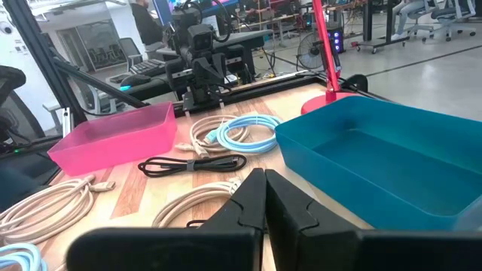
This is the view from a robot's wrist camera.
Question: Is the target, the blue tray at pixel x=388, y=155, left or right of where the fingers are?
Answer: Right!

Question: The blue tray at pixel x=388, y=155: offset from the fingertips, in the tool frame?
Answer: Right 22.0 centimetres, down 10.6 centimetres and forward 25.2 centimetres.

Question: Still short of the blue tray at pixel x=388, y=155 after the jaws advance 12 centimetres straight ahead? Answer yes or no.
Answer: Yes.

